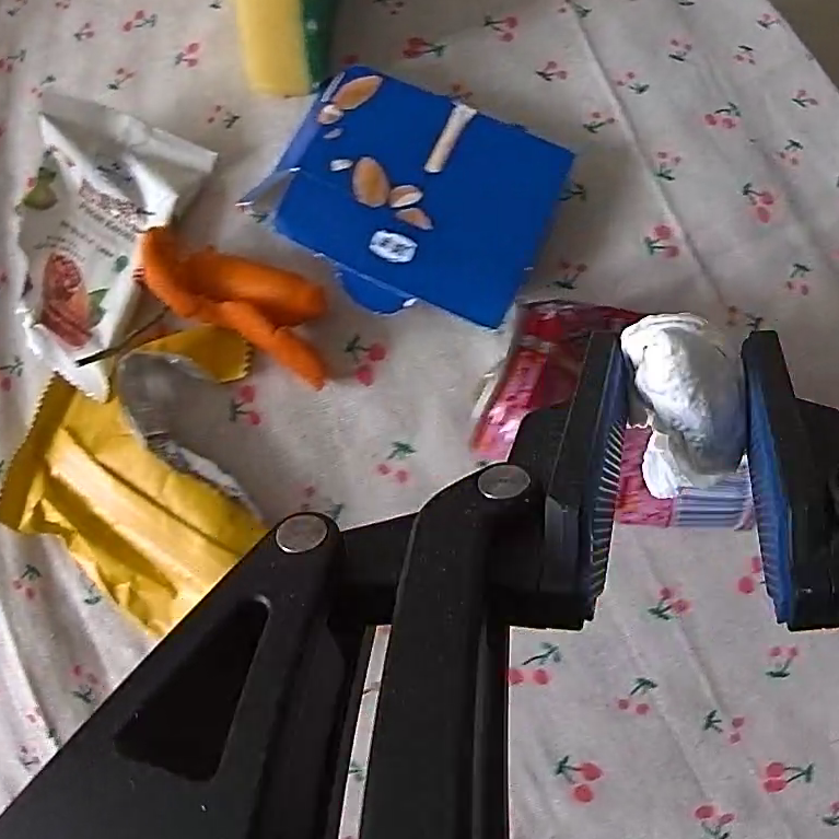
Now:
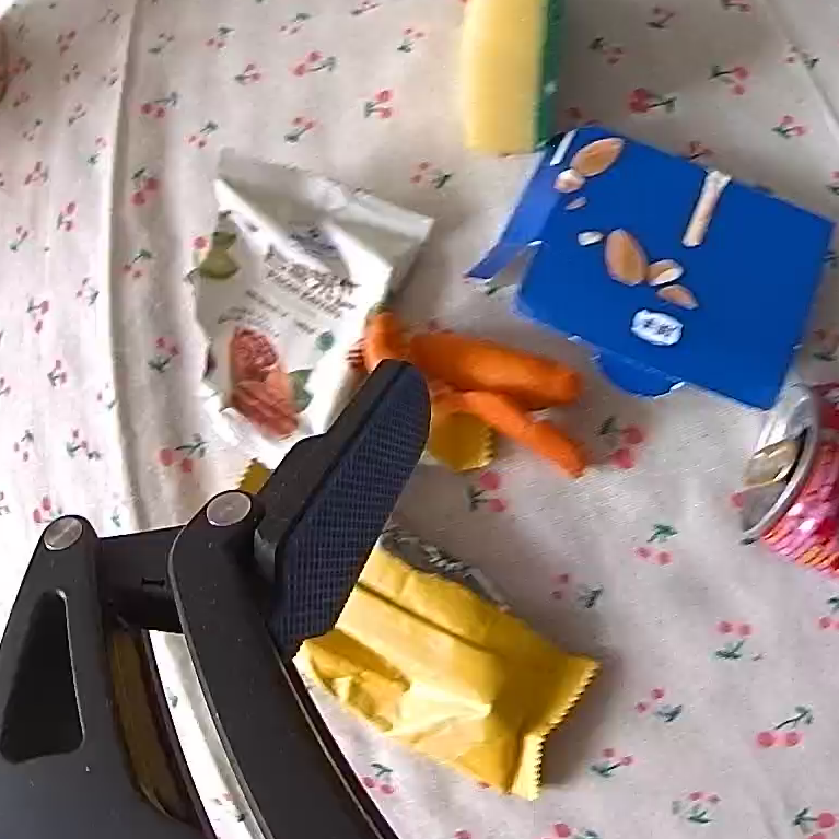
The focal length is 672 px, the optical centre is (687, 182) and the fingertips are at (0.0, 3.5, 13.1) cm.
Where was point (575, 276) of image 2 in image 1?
[325, 199]
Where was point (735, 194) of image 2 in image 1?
[481, 126]
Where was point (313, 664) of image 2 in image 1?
[98, 569]
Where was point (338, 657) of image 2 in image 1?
[117, 561]
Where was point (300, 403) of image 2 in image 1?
[94, 318]
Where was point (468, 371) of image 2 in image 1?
[225, 283]
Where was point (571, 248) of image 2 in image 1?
[324, 174]
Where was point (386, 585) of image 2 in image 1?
[149, 484]
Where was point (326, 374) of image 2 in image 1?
[117, 292]
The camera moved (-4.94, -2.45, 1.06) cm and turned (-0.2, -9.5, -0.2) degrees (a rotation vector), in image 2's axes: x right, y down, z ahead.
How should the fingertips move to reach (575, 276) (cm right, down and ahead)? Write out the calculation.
Same point in image 1: (325, 199)
Lens distortion: too large to triangulate
Estimated depth ≈ 20.0 cm
Right of the camera = (x − centre x) × depth / focal length = (575 − 687) × 20.0 / 672 = -3.3 cm
Down from the camera = (y − centre y) × depth / focal length = (276 − 182) × 20.0 / 672 = 2.8 cm
From the fingertips = (right, down, depth) − fingertips = (-3.3, 2.8, 20.0) − (0.0, 3.5, 13.1) = (-3.3, -0.7, 6.9) cm
Between the fingers? no
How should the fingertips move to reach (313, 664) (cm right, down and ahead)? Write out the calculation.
Same point in image 1: (98, 569)
Lens distortion: noticeable, but triangulation still works here
Without the rotation = (98, 569) rotated by (0.2, 9.5, 0.2) degrees = (271, 520)
Parallax in y = 520 − 664 = -144 px
Pixels from centre = 520 − 182 = 338 px
Depth = (focal length × move down − pixels from centre × move ahead) / parallax = (672 × (-2.45) − 338 × 1.06) / (-144) = (-1646.4 − 358.28) / (-144) = -2004.68 / (-144) = 13.9 cm
Right of the camera ≈ -11.2 cm
Down from the camera ≈ 14.5 cm
From the fingertips = (right, down, depth) − fingertips = (-11.2, 14.5, 13.9) − (0.0, 3.5, 13.1) = (-11.2, 11.0, 0.8) cm
Between the fingers? no
